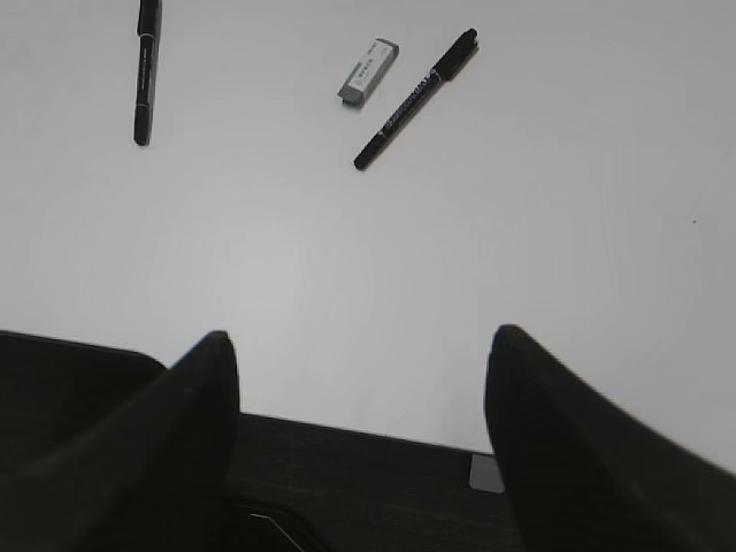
Seen from the camera, the point at (496, 71) lies at a depth of 40.2cm.
The point at (500, 99) is at a depth of 39.2cm.
In the real scene, the point at (496, 71) and the point at (500, 99) are separated by 2.4cm, point to point.
The distance between the lens and the point at (543, 231) is 35.1cm.
